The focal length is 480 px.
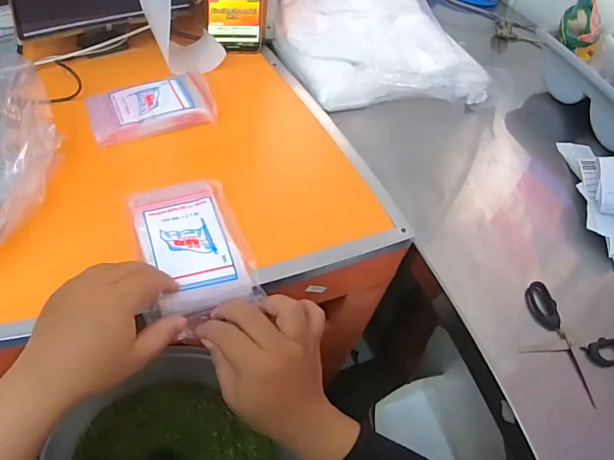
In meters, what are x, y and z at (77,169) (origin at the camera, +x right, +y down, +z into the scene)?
(-0.225, -0.059, 0.435)

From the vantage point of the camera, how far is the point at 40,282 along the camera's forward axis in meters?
0.36

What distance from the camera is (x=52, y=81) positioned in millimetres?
507

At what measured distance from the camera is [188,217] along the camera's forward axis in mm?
402

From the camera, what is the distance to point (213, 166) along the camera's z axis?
626 millimetres

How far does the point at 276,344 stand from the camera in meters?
0.34

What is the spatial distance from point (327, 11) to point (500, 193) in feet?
1.20

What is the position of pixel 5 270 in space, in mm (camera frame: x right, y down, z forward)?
(-248, 41, 346)

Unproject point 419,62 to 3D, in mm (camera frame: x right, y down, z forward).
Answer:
(177, -231, 664)

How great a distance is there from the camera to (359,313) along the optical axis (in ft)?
1.77

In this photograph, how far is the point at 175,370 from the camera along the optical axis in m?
0.50

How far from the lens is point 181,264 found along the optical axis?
37.2 centimetres

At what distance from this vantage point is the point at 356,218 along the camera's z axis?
0.87 meters
